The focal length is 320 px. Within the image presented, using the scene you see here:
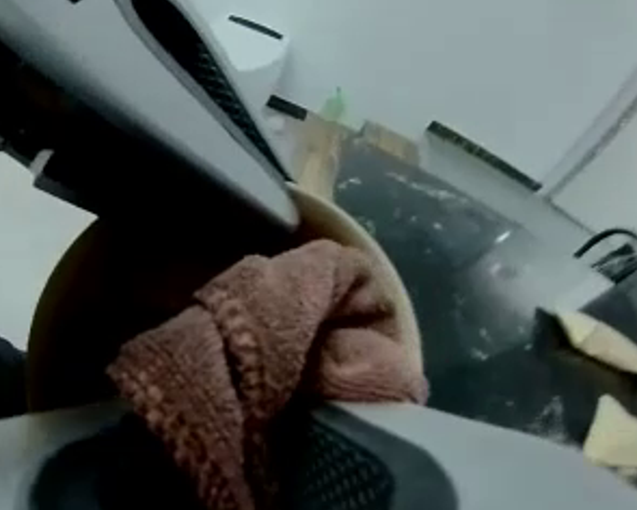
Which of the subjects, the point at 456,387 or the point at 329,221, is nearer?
the point at 329,221

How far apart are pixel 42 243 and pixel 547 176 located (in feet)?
9.395

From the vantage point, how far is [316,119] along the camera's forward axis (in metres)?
1.907

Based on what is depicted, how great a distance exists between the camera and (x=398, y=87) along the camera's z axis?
5.898ft

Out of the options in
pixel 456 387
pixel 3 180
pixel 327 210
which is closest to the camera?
pixel 327 210

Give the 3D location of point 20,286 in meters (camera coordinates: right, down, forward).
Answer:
(-0.990, 0.138, 0.825)

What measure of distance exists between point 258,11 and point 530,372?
6.533 ft

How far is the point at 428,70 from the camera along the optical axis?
1.697 meters

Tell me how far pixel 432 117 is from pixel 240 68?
123.9cm

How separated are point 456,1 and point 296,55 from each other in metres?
0.928

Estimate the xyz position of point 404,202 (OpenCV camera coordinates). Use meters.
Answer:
(0.075, -0.044, 0.282)

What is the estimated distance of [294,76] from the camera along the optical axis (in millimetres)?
1806

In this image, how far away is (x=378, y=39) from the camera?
5.252ft

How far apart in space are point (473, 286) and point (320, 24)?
6.007 ft

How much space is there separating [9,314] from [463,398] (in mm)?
1222

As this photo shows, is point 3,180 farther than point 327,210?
Yes

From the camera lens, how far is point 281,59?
4.712 feet

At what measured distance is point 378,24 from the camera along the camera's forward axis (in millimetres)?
1539

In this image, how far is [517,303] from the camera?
27.0 centimetres

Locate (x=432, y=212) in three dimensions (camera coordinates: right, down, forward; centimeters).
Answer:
(10.2, -3.6, 29.1)

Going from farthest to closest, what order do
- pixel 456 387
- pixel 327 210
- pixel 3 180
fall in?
pixel 3 180
pixel 456 387
pixel 327 210

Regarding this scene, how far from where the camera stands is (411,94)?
181.5 centimetres
